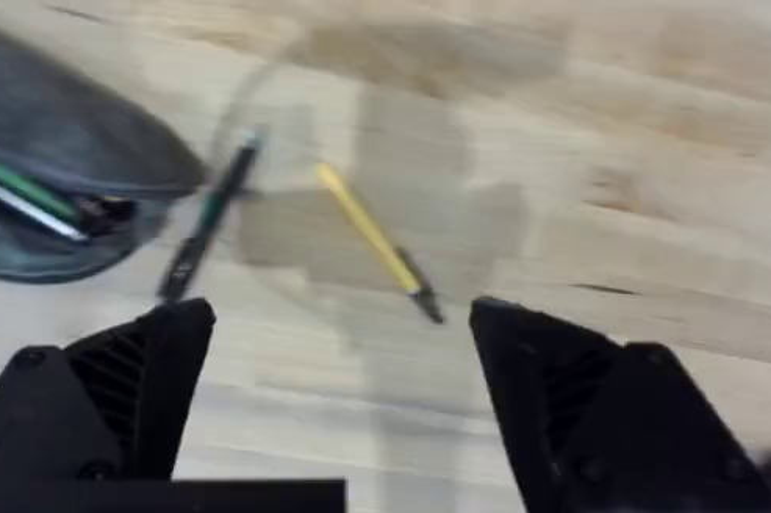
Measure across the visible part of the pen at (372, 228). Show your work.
Physical size ≈ 14.3 cm
Opposite edges: (322, 163), (444, 320)
Size in the image = √((444 − 322)² + (320 − 163)²) = 199 px
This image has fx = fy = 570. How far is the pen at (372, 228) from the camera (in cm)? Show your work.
Distance = focal length × physical size ÷ size in the image = 570 × 14.3 ÷ 199 = 41.0 cm
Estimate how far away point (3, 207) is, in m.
0.333
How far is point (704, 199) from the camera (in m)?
0.406
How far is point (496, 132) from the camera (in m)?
0.382
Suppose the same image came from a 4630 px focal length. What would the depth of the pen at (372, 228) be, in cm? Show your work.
Distance = focal length × physical size ÷ size in the image = 4630 × 14.3 ÷ 199 = 332.7 cm
